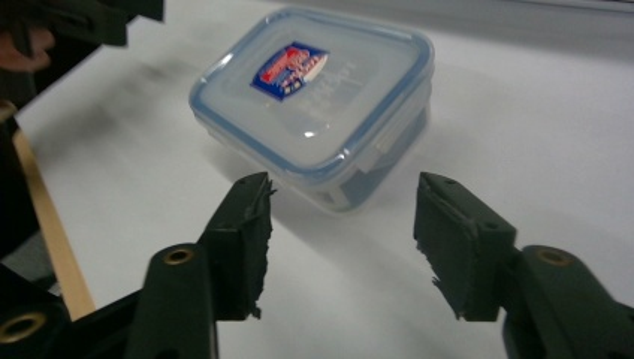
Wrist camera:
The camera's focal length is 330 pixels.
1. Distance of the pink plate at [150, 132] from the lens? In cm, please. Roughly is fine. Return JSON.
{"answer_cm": null}
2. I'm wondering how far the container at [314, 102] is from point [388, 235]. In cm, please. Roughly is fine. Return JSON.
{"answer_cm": 7}
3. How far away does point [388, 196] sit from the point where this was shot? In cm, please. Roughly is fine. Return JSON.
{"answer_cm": 17}
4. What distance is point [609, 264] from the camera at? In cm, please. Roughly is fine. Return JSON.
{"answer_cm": 12}
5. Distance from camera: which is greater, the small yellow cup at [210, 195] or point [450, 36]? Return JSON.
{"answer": null}
